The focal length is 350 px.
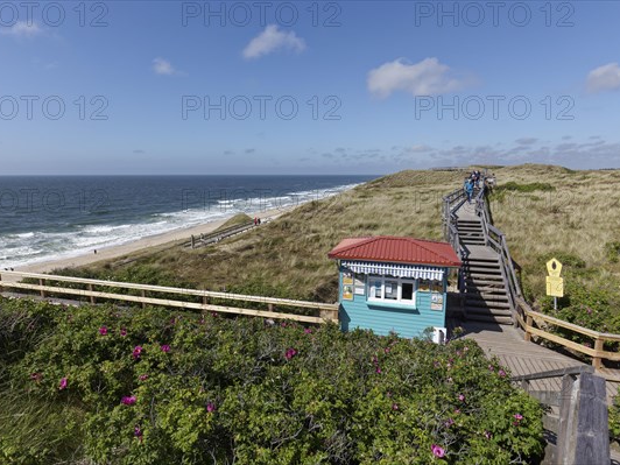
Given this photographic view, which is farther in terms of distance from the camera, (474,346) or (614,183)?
(614,183)

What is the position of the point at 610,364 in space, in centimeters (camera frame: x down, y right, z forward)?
(328, 745, 901)

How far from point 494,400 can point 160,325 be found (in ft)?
18.8

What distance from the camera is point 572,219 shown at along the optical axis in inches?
834

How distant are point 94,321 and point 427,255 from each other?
25.9 ft

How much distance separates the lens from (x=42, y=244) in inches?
1586

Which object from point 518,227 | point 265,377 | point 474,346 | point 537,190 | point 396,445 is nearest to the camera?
point 396,445

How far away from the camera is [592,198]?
26.0 m

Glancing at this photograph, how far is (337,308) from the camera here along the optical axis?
375 inches

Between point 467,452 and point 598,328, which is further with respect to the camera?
point 598,328

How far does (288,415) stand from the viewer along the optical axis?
423cm

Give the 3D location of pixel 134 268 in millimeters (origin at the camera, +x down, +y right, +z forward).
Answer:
(1465, -7099, 13835)

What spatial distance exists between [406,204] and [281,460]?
29.3m

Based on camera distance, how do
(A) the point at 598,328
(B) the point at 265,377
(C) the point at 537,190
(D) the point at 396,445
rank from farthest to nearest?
(C) the point at 537,190 > (A) the point at 598,328 > (B) the point at 265,377 > (D) the point at 396,445

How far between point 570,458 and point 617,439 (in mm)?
4831

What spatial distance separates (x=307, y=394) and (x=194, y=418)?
1426 millimetres

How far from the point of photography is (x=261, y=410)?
14.1ft

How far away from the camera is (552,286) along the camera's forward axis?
33.5 ft

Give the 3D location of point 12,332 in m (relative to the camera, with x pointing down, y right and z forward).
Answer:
(1.85, -5.49, 6.22)

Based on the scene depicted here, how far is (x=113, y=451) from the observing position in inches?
150

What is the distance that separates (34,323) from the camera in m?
6.65

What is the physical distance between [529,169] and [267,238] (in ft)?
187
